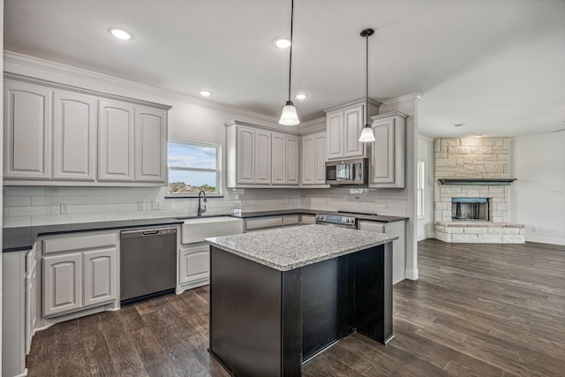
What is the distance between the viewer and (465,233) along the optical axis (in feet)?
22.4

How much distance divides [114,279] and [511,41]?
15.1ft

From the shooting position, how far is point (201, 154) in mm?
4367

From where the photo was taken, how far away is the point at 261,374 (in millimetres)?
1806

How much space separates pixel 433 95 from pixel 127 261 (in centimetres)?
459

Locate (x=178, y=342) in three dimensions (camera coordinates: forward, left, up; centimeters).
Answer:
(246, 91, -135)

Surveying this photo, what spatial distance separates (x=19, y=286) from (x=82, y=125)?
1.73 metres

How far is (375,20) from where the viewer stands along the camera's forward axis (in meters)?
2.34

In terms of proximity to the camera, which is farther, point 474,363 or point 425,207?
point 425,207

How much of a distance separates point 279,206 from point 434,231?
4.50m

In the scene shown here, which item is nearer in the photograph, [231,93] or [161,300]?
[161,300]

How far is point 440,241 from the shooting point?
274 inches

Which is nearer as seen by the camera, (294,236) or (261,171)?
(294,236)

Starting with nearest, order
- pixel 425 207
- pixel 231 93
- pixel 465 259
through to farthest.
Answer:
pixel 231 93, pixel 465 259, pixel 425 207

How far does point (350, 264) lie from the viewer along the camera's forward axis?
2586mm

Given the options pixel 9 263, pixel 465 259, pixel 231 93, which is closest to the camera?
pixel 9 263

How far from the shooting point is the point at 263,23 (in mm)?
2393

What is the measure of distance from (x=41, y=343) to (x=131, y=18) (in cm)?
287

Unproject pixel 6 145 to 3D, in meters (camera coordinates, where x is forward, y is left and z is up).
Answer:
(2.64, 2.60, 0.41)

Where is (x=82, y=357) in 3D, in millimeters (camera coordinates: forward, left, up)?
(2250, 1604, -1353)

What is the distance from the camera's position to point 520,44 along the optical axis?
8.83 feet

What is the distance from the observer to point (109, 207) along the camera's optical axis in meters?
3.46

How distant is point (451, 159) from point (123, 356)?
7.81 metres
